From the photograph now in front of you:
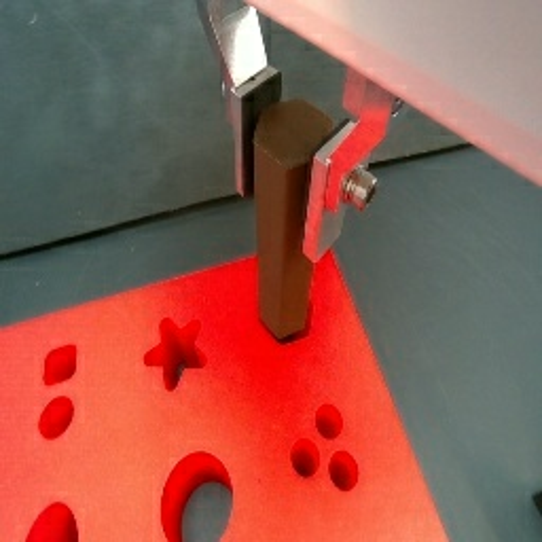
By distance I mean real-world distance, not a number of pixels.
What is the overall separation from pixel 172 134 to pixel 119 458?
0.710ft

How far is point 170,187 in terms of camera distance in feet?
1.029

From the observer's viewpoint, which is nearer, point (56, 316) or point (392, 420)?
point (392, 420)

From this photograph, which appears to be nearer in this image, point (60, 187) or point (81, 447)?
point (81, 447)

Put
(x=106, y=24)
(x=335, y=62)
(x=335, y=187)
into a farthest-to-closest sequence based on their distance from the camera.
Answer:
(x=335, y=62) > (x=106, y=24) > (x=335, y=187)

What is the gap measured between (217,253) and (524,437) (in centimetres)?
25.4

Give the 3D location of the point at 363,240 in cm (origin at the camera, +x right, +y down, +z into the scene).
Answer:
(9.2, -2.3, 30.8)

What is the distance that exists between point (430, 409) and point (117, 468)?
205 millimetres

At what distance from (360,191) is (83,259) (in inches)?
10.73

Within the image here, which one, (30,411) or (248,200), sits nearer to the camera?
(30,411)

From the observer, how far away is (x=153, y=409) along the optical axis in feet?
0.605

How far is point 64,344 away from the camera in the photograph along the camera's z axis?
0.203 metres

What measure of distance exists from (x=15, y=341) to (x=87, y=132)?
0.155 metres

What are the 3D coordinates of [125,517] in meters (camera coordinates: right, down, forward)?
(-0.067, 0.089, 0.160)

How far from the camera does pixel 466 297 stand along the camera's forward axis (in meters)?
0.279

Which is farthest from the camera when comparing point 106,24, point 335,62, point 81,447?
point 335,62

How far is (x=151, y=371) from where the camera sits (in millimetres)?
195

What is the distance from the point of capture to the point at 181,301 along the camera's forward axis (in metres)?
0.218

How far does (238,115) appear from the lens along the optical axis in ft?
0.420

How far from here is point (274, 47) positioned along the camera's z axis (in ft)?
1.022

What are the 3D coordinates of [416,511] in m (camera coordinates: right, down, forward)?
(0.074, 0.088, 0.161)

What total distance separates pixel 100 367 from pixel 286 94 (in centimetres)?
24.5

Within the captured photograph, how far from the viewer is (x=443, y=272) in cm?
29.1
